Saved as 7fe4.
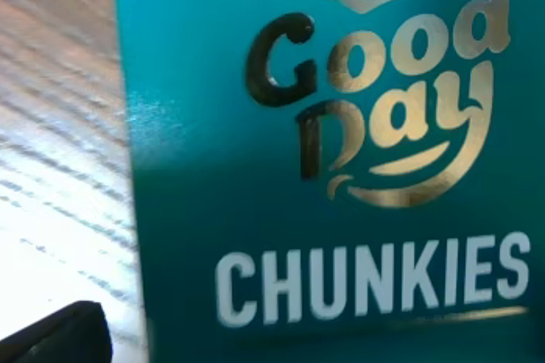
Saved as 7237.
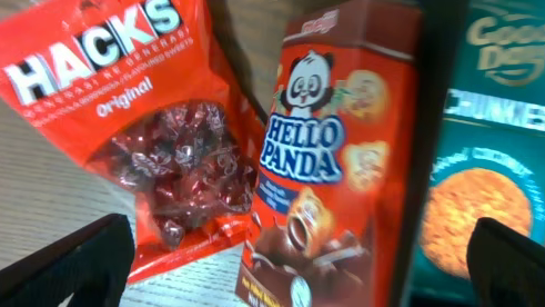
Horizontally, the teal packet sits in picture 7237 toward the right.
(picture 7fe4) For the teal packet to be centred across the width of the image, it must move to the left.
